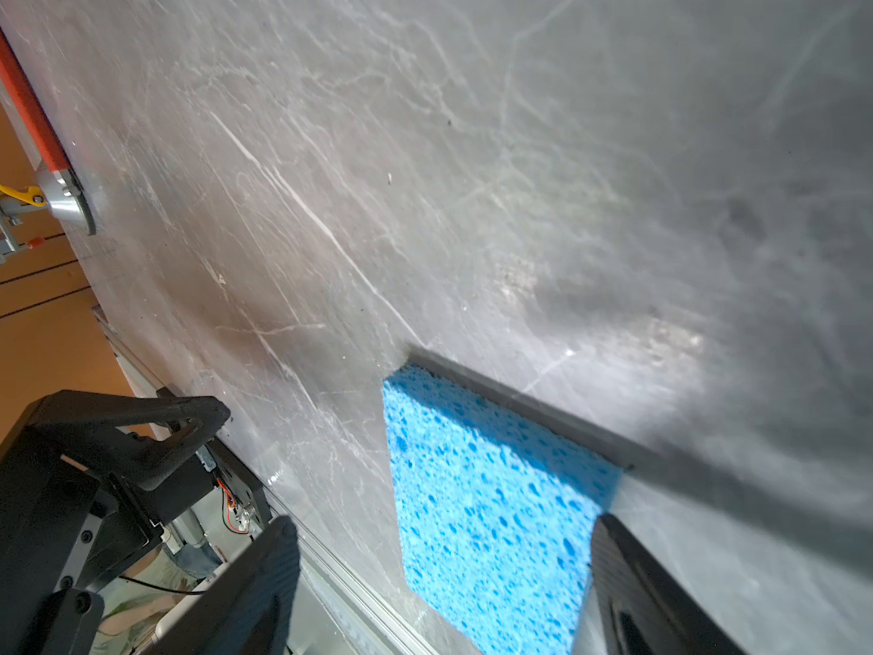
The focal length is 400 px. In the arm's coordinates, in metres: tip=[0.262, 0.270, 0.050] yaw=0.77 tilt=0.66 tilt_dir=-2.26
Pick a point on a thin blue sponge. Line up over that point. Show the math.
Thin blue sponge: pixel (502, 492)
Going straight down, the gripper lands at: (506, 460)
Error right in the image: about 0.000 m
Error up in the image: about -0.013 m
Image right, in the arm's axes = (cos(yaw), sin(yaw)) = (cos(0.77), sin(0.77)) = (0.718, 0.696)
Image up, in the arm's axes = (-sin(yaw), cos(yaw)) = (-0.696, 0.718)
Move = error right * image right + error up * image up = 0.000 * (0.718, 0.696) + (-0.013) * (-0.696, 0.718) = (0.009, -0.009) m
Target = tip + move = (0.262, 0.270) + (0.009, -0.009) = (0.271, 0.261) m
Length of the move = sqrt(0.009^2 + (-0.009)^2) = 0.013 m
Lined up to begin with (within 0.02 m)? 0.013 < 0.02, so yes
